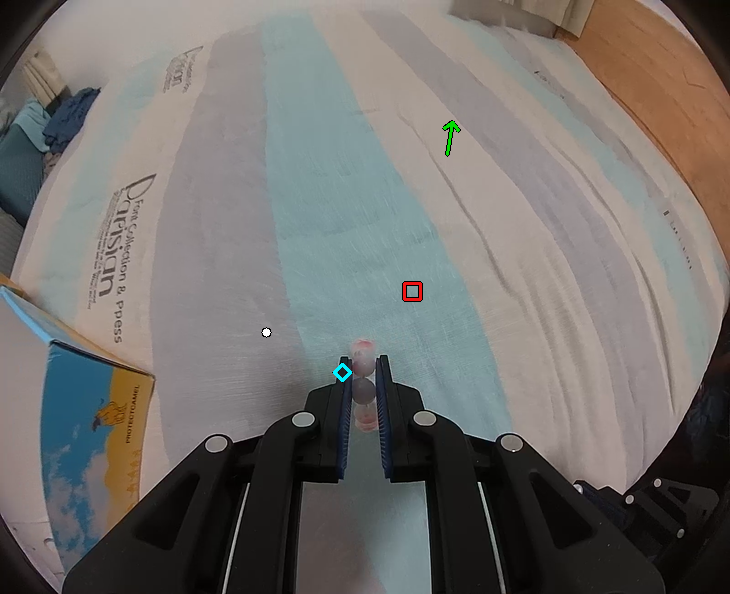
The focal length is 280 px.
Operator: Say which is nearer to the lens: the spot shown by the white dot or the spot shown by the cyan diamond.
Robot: the spot shown by the cyan diamond
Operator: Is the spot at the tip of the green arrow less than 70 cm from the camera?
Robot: yes
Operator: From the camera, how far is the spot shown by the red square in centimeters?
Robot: 23.3 cm
